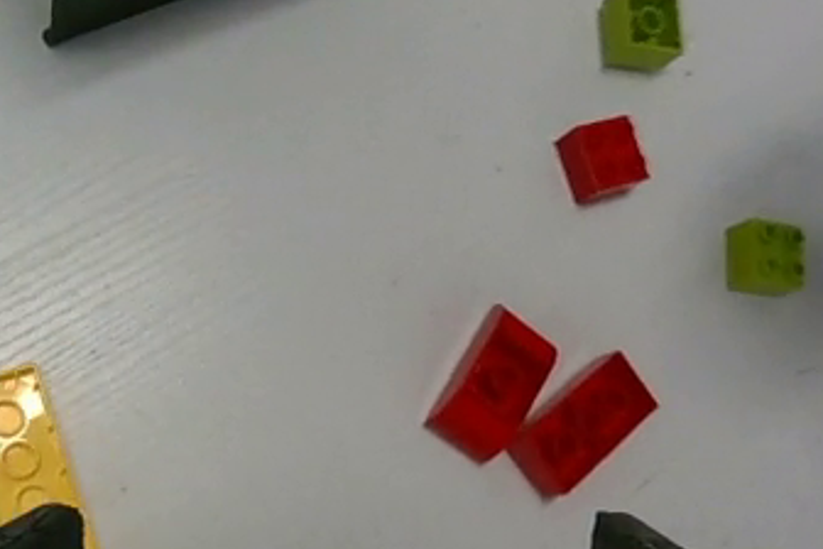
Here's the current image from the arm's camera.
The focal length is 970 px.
Looking through the wrist camera, on which side of the gripper would you find the yellow lego at (6, 420): left or right?
left
To hold on to the yellow lego at (6, 420) with a single half-width crop, which side should I cut away, right or left?
right
